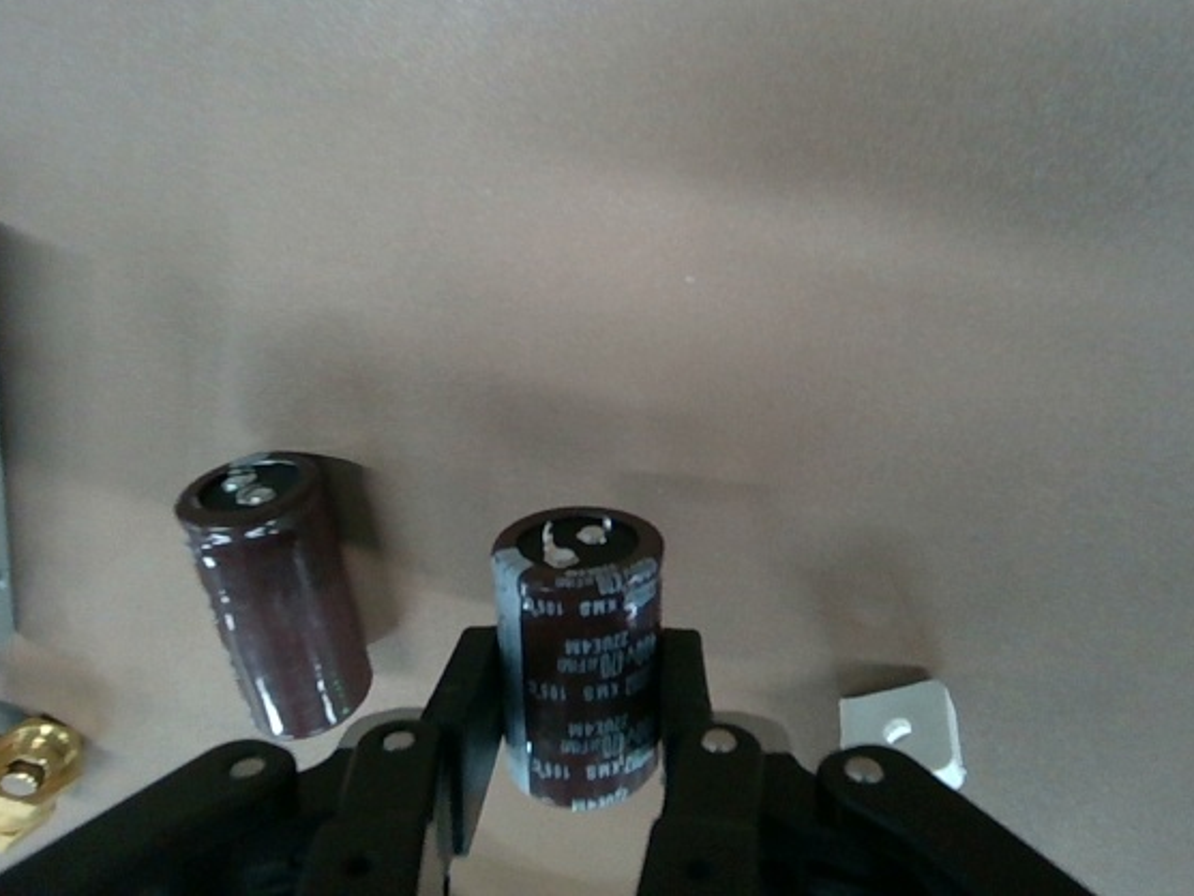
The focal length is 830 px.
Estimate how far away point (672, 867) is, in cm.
8.5
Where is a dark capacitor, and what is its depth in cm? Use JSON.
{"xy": [584, 659], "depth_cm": 14.2}
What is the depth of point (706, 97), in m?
0.144
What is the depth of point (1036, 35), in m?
0.132
